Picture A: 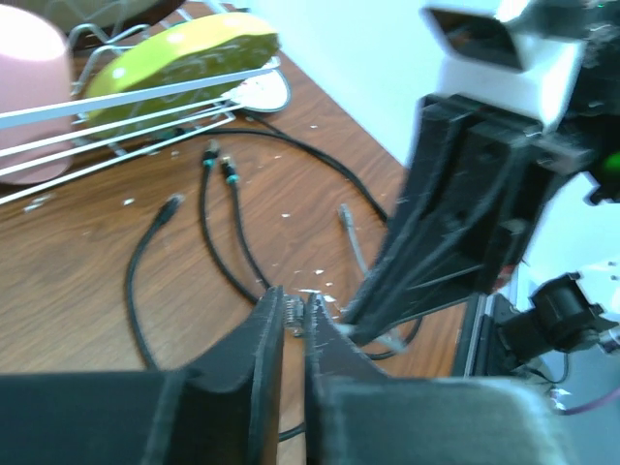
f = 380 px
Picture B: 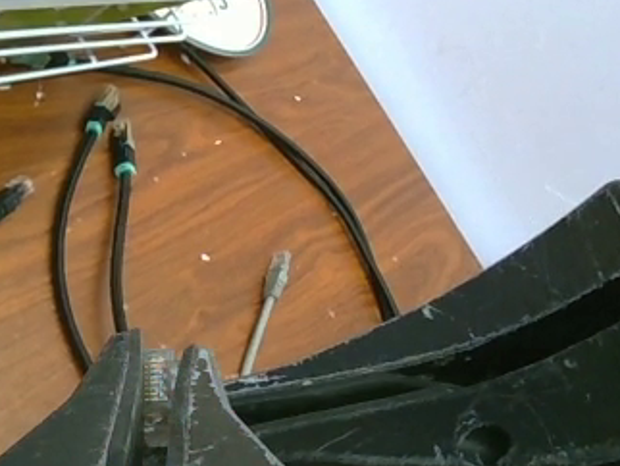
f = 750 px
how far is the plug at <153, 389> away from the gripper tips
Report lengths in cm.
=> 2.3 cm
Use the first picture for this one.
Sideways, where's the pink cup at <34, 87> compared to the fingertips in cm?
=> 17.7 cm to the left
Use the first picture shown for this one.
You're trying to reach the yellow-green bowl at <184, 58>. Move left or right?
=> left
